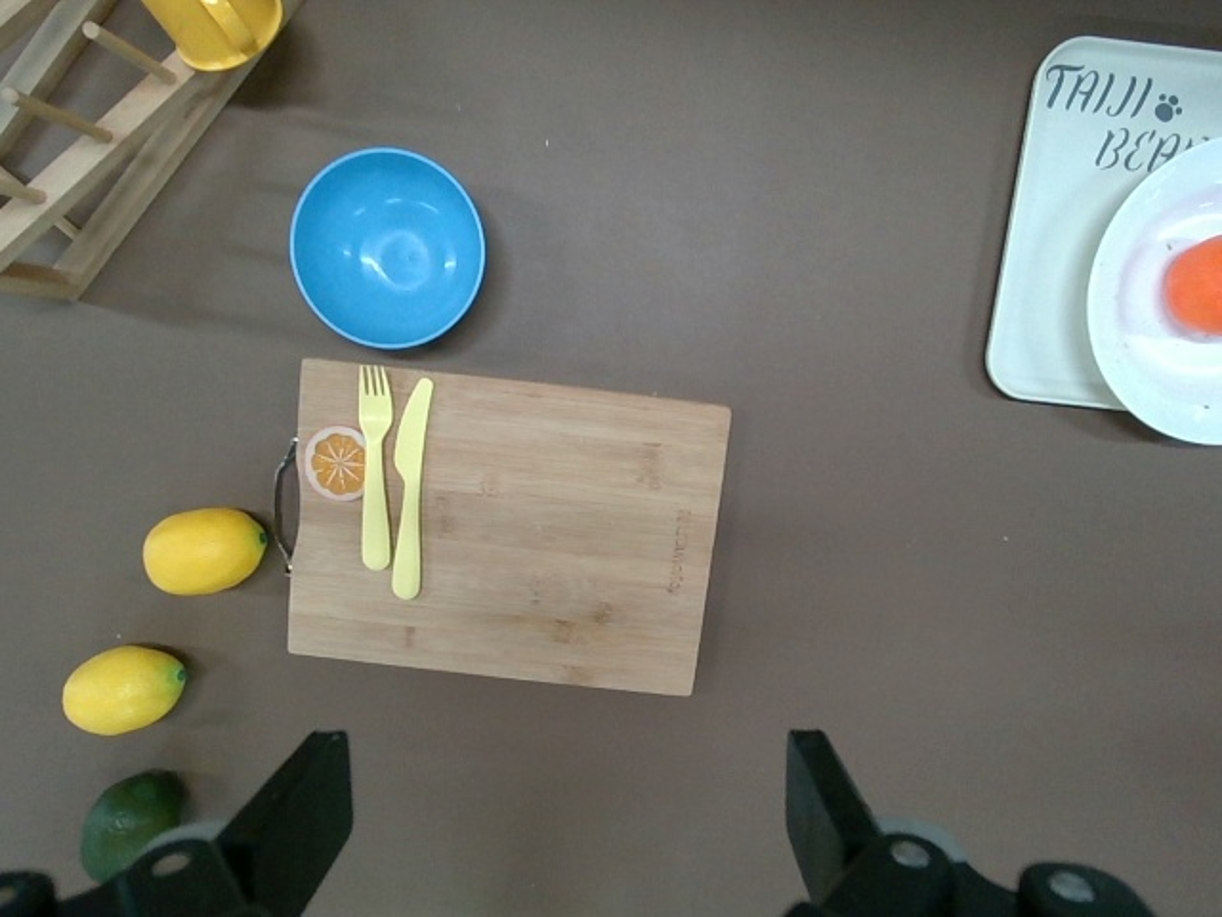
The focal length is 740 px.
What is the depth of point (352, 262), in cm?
54.0
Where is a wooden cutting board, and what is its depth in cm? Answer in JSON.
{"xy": [569, 501], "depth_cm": 57.4}
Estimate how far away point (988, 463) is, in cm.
59.1
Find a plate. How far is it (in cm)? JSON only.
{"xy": [1159, 367], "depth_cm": 57.9}
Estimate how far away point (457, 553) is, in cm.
57.9
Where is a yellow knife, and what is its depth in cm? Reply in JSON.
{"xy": [409, 447], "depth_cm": 56.4}
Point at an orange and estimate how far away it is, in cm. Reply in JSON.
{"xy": [1194, 276], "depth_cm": 54.5}
